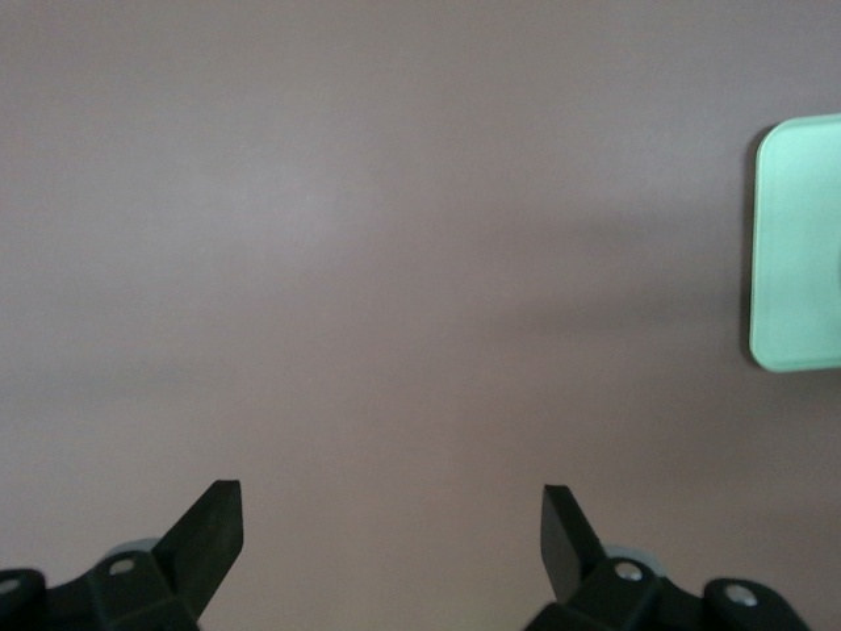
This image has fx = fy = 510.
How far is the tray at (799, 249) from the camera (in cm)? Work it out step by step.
Actual size ≈ 27.2 cm
Opposite edges: (794, 118), (794, 371)
Size in pixels = 371 - 118 = 253 px
Distance = focal length · actual size / size in pixels = 510 · 27.2 / 253 = 54.8 cm
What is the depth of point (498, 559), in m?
0.631
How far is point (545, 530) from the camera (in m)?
0.147
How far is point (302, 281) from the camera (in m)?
0.569
